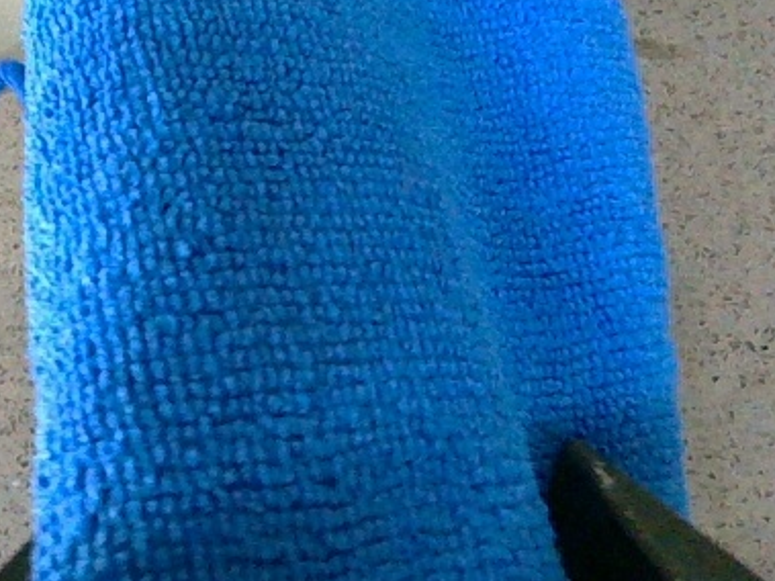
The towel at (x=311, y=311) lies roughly 35mm from the fingertips.
